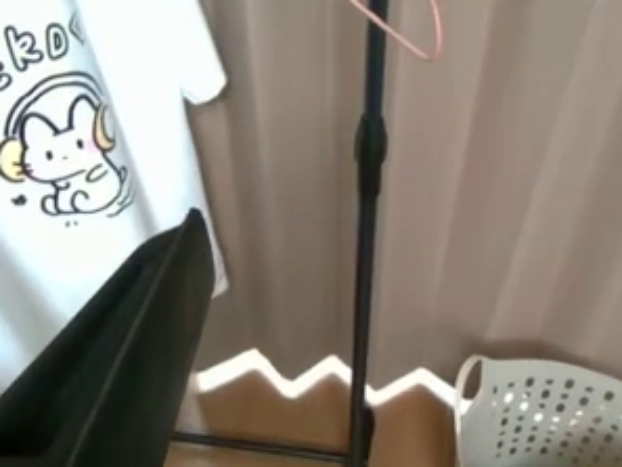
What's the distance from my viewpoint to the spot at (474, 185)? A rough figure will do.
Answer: 111cm from the camera.
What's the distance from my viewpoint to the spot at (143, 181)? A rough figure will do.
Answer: 96cm from the camera.
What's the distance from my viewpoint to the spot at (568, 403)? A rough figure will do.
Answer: 117cm from the camera.
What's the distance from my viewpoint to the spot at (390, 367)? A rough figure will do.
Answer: 143cm from the camera.
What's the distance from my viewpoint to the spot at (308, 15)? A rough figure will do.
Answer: 95cm from the camera.
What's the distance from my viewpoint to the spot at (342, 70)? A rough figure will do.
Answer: 101cm from the camera.
